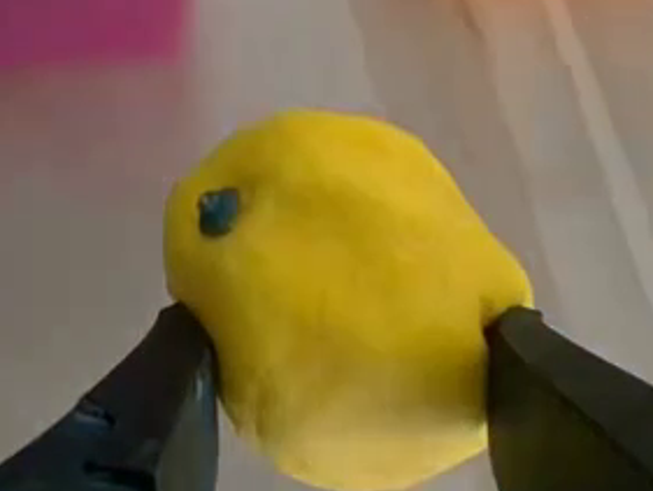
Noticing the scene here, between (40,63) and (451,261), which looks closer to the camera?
(451,261)

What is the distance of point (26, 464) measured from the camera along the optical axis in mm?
63

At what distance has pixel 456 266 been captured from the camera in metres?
0.10

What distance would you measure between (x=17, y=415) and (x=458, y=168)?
188 mm

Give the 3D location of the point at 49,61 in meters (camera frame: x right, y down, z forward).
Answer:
(-0.113, -0.075, 0.298)

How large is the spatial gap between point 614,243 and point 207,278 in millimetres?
234

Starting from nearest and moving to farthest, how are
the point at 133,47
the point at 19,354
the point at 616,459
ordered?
the point at 616,459
the point at 19,354
the point at 133,47

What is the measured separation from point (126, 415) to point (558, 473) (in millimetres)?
46

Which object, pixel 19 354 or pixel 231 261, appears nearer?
pixel 231 261

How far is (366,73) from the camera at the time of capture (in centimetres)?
31.9

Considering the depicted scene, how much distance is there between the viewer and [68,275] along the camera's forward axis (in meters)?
0.27

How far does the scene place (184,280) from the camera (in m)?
0.10

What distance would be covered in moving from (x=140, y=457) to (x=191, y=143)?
0.798 feet

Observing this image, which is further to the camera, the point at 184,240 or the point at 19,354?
the point at 19,354

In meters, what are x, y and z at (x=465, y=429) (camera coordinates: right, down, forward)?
(0.018, 0.023, 0.099)

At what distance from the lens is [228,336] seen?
0.313 ft

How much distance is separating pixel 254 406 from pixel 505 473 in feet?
0.11

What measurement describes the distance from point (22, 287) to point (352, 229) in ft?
0.67

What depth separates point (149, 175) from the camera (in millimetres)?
291

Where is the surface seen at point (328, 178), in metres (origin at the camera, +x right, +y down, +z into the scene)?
(0.000, -0.009, 0.101)

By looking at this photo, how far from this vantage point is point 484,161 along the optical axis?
1.006 ft

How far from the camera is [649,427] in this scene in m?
0.07

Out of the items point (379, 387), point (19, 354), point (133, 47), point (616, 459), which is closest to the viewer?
point (616, 459)
